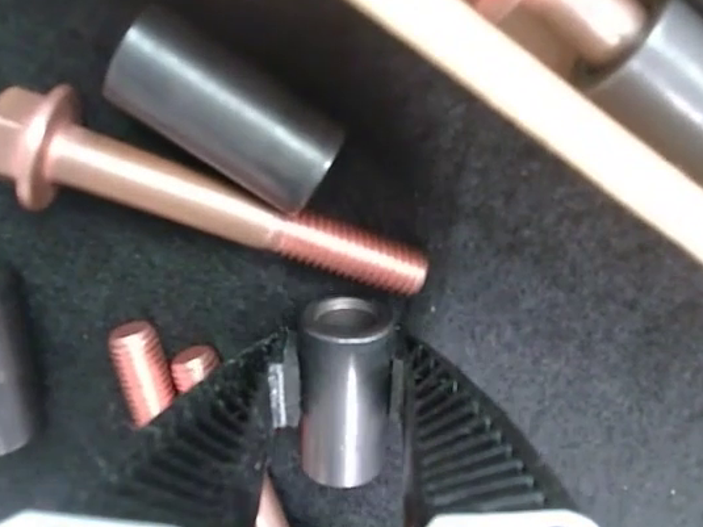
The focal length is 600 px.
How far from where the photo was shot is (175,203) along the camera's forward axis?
10.8 cm

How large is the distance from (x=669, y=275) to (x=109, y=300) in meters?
0.116

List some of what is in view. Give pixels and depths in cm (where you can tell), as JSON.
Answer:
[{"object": "dark grey metal sleeve", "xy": [346, 398], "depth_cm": 11.2}, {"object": "open brown cardboard box", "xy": [527, 83]}, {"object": "black cloth", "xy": [566, 346], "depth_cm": 13.1}, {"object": "loose copper-coloured flanged bolt", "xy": [199, 196], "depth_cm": 10.8}]

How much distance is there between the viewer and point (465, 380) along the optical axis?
0.107m

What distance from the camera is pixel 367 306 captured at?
120 millimetres

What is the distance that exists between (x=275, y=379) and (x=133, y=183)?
0.145ft

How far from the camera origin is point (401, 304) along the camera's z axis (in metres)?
0.127

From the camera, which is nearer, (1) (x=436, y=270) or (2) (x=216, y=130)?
(2) (x=216, y=130)

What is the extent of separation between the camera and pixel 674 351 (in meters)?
0.132

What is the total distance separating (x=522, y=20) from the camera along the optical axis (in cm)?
10.5

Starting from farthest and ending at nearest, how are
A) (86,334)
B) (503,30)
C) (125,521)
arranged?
(86,334) → (503,30) → (125,521)

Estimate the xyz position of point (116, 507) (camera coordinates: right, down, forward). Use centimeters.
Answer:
(-3.3, 3.4, 8.3)

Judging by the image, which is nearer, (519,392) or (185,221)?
(185,221)

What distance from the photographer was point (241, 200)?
11.0 cm

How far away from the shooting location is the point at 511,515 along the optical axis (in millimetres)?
82

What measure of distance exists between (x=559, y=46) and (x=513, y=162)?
0.070 ft

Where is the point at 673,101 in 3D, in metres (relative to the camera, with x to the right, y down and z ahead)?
(0.049, -0.025, 0.094)

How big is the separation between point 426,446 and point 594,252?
0.054 meters
